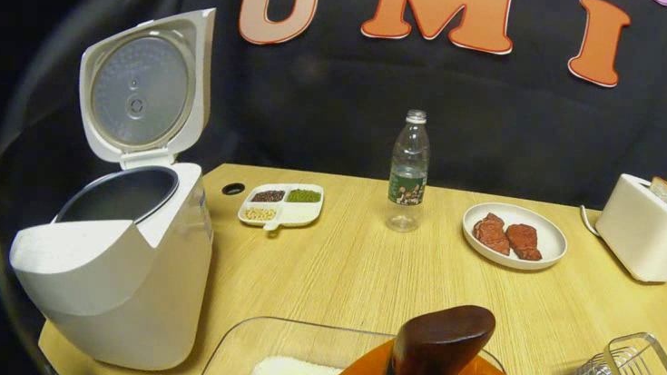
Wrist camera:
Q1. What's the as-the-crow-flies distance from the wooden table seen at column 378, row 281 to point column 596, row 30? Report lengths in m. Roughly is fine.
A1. 0.85 m.

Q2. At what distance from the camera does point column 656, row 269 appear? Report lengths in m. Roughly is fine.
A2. 0.24 m.

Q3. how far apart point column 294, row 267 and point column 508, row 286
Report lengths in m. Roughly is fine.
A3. 0.33 m.

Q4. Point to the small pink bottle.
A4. No small pink bottle visible.

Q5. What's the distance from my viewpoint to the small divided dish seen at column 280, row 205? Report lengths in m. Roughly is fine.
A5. 0.59 m.

